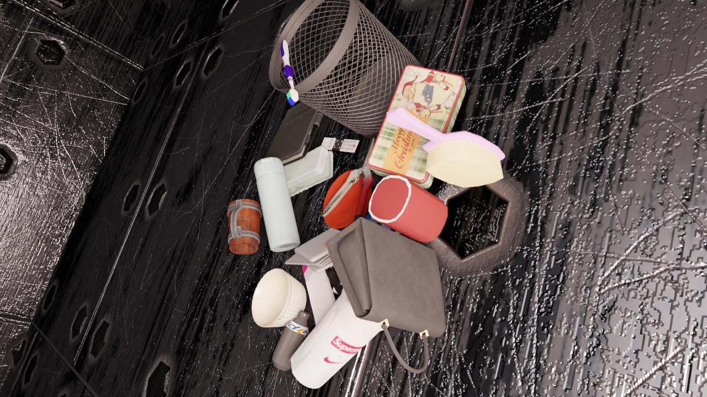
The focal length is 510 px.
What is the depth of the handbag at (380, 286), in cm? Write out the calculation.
Edges: (343, 229), (442, 333)
Physical size across the line of sight ≈ 20.2 cm
Apparent size = √((442 - 343)² + (333 - 229)²) = 144 px
Distance from the camera = focal length × physical size / apparent size = 510 × 20.2 / 144 = 71.5 cm
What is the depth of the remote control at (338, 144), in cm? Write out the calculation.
Edges: (321, 143), (357, 146)
Physical size across the line of sight ≈ 7.9 cm
Apparent size = √((357 - 321)² + (146 - 143)²) = 36 px
Distance from the camera = focal length × physical size / apparent size = 510 × 7.9 / 36 = 111.9 cm
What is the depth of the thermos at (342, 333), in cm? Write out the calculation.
Edges: (356, 316), (296, 379)
Physical size across the line of sight ≈ 14.4 cm
Apparent size = √((356 - 296)² + (379 - 316)²) = 87 px
Distance from the camera = focal length × physical size / apparent size = 510 × 14.4 / 87 = 84.4 cm
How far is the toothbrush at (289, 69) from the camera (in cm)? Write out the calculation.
Edges: (284, 40), (293, 105)
Physical size across the line of sight ≈ 11.5 cm
Apparent size = √((293 - 284)² + (105 - 40)²) = 66 px
Distance from the camera = focal length × physical size / apparent size = 510 × 11.5 / 66 = 88.9 cm
